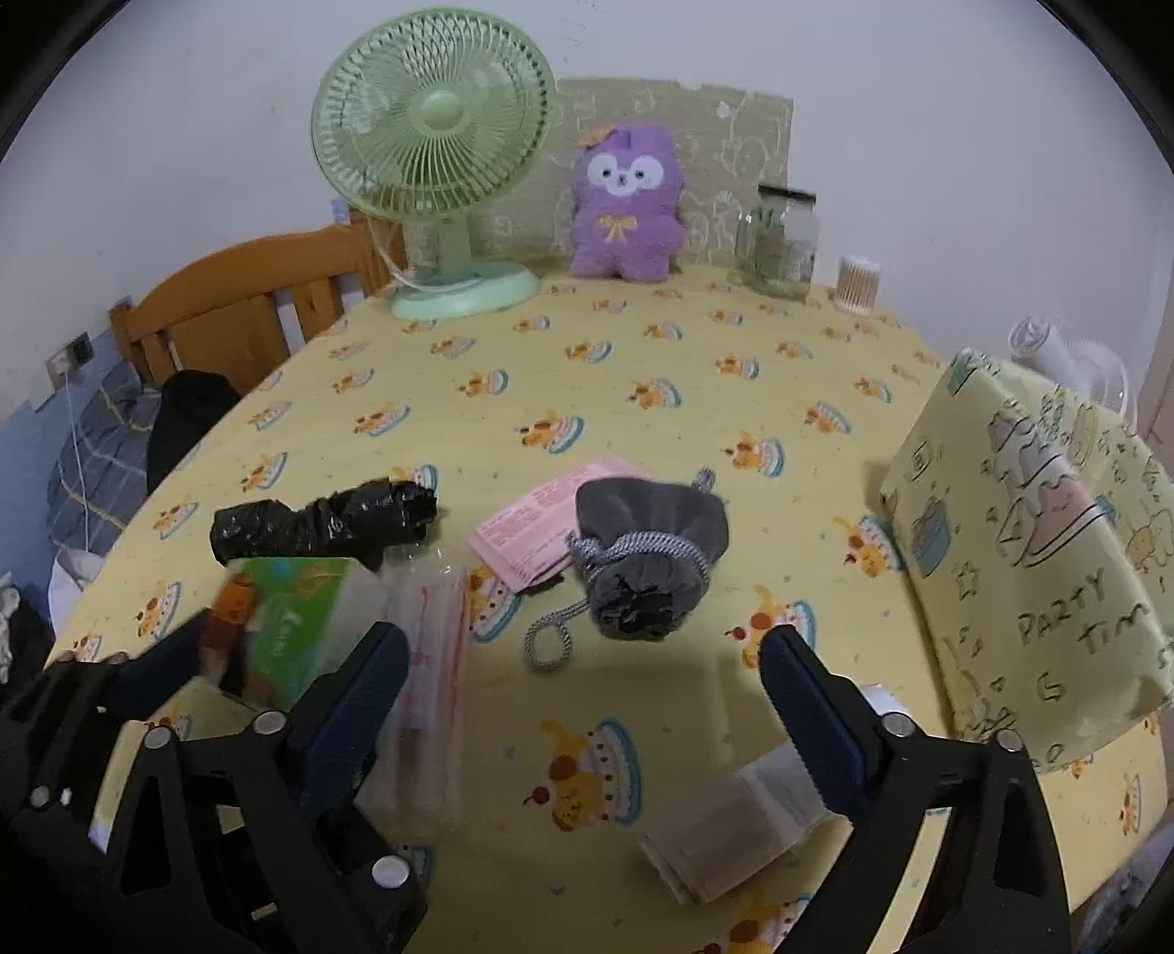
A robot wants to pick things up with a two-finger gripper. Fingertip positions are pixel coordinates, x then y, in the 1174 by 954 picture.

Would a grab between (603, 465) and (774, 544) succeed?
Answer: No

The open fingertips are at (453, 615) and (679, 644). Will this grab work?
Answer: No

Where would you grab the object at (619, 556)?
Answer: [[542, 564], [749, 592]]

